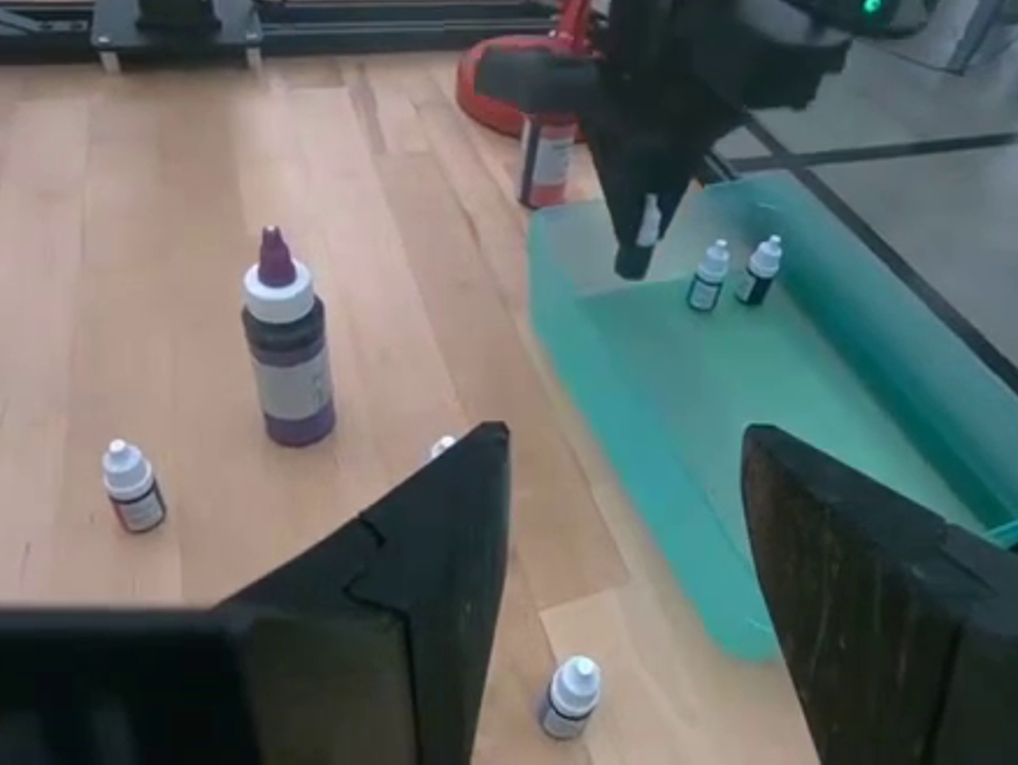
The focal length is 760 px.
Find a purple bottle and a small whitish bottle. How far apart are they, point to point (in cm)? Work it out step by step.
Purple bottle: pixel (284, 312), depth ≈ 31.5 cm
Small whitish bottle: pixel (712, 268), depth ≈ 46.1 cm
Offset across the image ≈ 21.1 cm
Depth offset = 46.1 - 31.5 = 14.6 cm
Straight-line distance = √(offset across the image² + depth offset²) = √(21.1² + 14.6²) = 25.7 cm
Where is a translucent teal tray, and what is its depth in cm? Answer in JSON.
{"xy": [837, 361], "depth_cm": 46.6}
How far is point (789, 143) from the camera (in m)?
2.400
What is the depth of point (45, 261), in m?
0.438
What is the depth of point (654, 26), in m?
0.332
